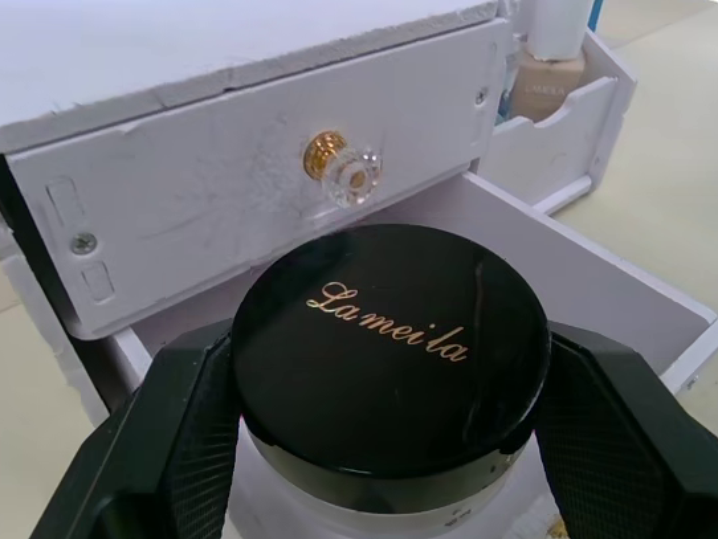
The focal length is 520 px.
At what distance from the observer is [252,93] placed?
4.96 inches

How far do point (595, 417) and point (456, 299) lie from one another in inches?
1.07

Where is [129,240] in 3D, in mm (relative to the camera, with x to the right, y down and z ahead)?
(-53, -7, 117)

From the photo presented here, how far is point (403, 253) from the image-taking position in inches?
3.72

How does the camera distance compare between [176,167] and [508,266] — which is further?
[176,167]

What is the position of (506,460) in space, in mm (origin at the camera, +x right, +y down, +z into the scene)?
(22, 28, 76)

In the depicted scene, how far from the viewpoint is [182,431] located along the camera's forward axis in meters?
0.06

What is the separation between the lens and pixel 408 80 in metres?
0.16

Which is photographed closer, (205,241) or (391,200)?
(205,241)

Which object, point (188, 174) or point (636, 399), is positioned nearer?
point (636, 399)

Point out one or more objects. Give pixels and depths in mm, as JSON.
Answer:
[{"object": "compact", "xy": [390, 348], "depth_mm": 81}]

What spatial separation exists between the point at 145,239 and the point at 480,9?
123 mm

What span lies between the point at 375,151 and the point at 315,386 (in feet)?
0.32

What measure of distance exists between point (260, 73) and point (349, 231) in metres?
0.05

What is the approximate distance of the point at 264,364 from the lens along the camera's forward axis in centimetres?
8.0

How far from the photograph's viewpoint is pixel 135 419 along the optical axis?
63mm

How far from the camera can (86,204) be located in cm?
10.8

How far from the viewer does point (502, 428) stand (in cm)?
7.2
